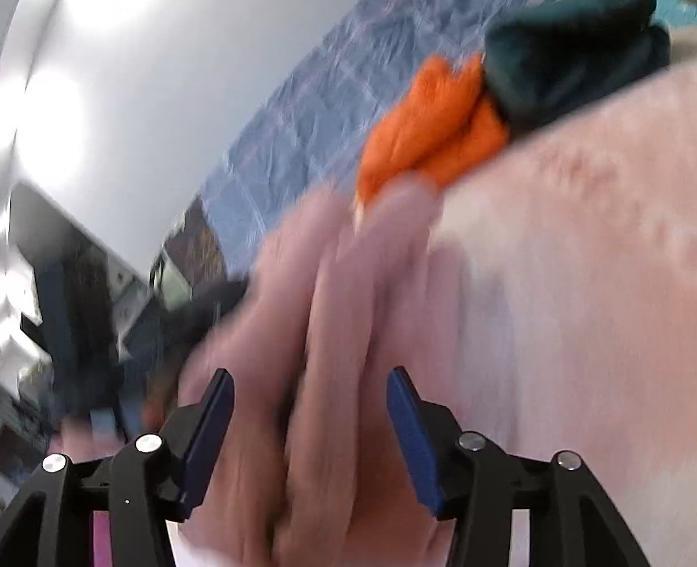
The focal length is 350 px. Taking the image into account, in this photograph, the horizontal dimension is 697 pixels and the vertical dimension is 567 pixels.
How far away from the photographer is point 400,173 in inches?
15.85

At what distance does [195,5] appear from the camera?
1.029 metres

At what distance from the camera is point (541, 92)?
274 mm

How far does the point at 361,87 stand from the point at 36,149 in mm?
2188

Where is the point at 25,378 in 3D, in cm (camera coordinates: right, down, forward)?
(-429.8, 128.3, 302.9)

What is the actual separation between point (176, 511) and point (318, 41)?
1445mm

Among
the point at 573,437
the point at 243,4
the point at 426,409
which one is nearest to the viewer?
the point at 426,409

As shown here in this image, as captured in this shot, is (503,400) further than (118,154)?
No

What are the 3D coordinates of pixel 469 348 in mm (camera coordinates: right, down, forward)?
(83, 44, 226)

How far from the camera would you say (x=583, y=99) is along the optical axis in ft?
0.844

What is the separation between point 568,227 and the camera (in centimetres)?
19.8

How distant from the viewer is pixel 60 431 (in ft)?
0.484

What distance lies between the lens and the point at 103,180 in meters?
1.613

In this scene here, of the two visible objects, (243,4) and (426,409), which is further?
(243,4)

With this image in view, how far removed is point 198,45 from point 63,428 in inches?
61.71

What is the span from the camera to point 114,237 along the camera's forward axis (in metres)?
1.855

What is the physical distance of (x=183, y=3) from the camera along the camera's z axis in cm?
101.8

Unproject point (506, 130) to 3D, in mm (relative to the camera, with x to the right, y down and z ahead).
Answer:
(180, -169, 334)

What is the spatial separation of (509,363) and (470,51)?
0.987 m

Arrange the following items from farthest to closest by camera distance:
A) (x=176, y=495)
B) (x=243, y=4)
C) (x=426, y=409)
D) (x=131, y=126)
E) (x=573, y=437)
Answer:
(x=131, y=126) → (x=243, y=4) → (x=573, y=437) → (x=426, y=409) → (x=176, y=495)

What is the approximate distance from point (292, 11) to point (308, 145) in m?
0.594

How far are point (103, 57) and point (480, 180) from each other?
6.249 feet

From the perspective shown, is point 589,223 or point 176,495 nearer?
point 176,495
